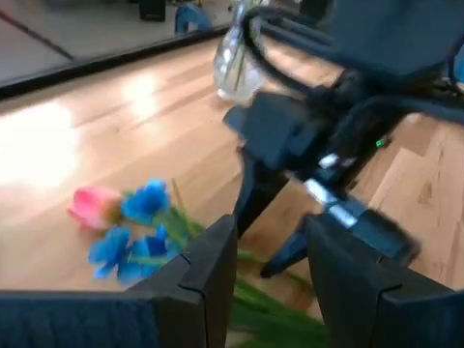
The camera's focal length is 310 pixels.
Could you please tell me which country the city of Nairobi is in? Kenya
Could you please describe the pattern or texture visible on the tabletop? The tabletop has a light wood-grain look with visible plank lines.
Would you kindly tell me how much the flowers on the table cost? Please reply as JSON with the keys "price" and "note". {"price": null, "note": "The price can't be told from the photo."}
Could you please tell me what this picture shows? A blurry view from a gripper camera shows a dark robot arm over a wooden table, with pink and blue flowers on green stems and a clear vase in the background.
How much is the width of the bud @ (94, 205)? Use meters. 0.042 metres
